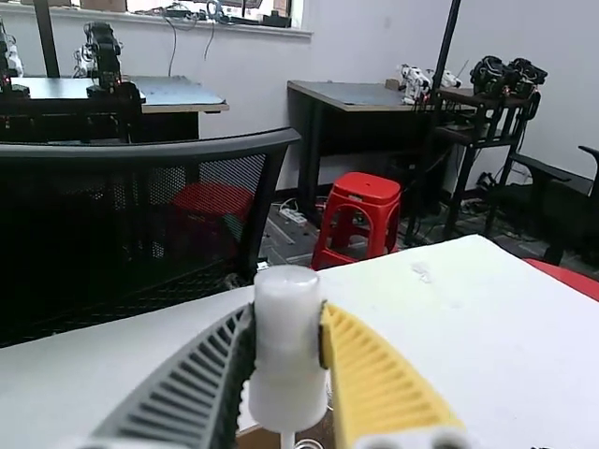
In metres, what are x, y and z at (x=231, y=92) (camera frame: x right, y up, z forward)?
(-0.289, 0.618, 2.023)

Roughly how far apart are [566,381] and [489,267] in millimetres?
181

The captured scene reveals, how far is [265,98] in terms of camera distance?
83.56 inches

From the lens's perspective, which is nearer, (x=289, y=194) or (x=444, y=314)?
(x=444, y=314)

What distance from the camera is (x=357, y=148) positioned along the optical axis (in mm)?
2180

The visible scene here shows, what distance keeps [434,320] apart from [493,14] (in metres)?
2.344

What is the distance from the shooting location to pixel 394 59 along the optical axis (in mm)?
2366

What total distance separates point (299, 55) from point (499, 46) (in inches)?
42.98

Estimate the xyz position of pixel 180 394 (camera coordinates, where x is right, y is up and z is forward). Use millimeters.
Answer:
(-22, -34, 85)

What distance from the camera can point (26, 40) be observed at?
4.945 ft

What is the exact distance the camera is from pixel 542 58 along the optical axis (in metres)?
2.129

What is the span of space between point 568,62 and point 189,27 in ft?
5.840

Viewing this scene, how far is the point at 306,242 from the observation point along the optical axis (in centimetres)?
184.5

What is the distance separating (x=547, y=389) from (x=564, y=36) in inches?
86.46

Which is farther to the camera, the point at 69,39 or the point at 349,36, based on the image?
the point at 349,36

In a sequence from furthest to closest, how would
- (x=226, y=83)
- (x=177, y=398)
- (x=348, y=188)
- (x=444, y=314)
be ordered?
(x=226, y=83) > (x=348, y=188) > (x=444, y=314) > (x=177, y=398)

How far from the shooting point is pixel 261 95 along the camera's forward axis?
82.91 inches

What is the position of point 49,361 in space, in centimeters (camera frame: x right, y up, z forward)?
(-21.9, -12.6, 38.4)

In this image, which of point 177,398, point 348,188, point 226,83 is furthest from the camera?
point 226,83

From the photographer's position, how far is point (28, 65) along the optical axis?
152.6 cm

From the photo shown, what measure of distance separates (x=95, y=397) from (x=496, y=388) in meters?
0.379

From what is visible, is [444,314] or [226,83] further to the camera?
[226,83]

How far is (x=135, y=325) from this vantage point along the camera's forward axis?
0.428 m
